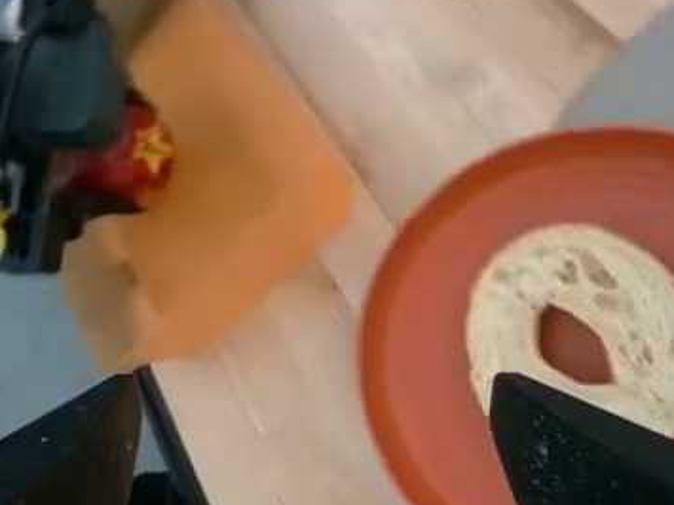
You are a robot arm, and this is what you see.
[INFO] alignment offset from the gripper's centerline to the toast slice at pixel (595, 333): Right: 5.1 inches, down: 2.1 inches
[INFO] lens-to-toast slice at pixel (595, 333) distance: 10.3 inches
